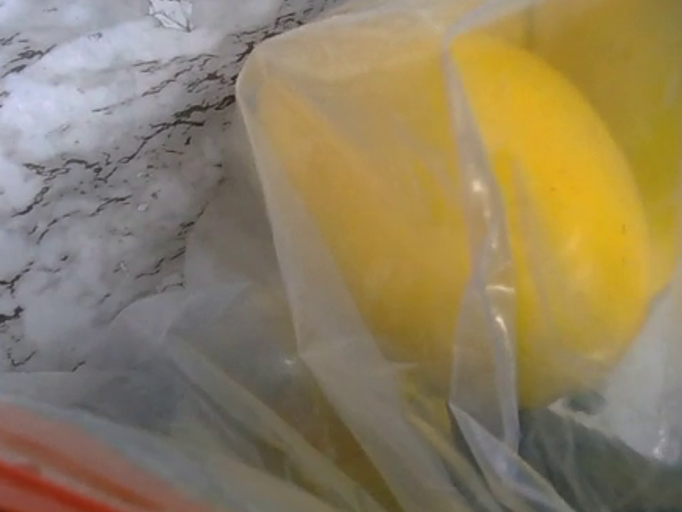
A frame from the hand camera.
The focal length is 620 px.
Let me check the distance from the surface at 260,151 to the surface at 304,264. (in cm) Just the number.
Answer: 3
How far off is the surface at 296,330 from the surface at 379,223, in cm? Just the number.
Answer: 4
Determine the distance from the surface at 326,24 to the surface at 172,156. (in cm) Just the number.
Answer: 6
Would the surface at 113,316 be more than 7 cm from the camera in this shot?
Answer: Yes
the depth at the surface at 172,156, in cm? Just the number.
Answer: 16
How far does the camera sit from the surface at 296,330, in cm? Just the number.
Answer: 17
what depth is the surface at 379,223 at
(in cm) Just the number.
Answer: 16
